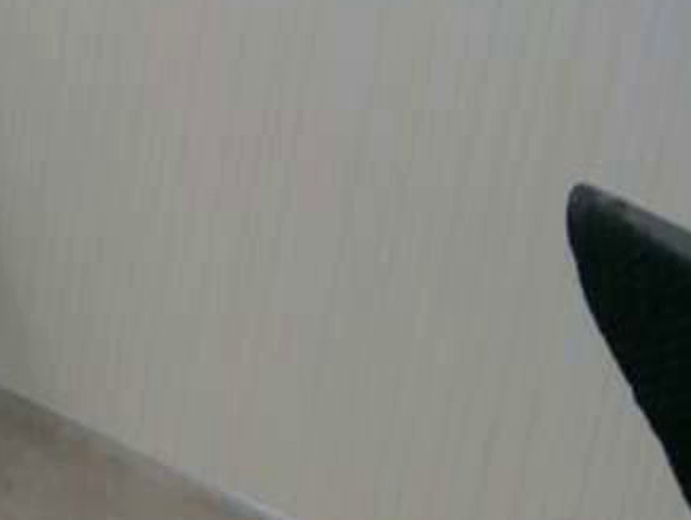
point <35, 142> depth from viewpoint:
112.2 centimetres
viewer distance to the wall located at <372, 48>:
106.6 centimetres
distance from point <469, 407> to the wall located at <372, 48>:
38.3 centimetres
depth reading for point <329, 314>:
110.7 centimetres
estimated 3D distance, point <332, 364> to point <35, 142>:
51.1 centimetres
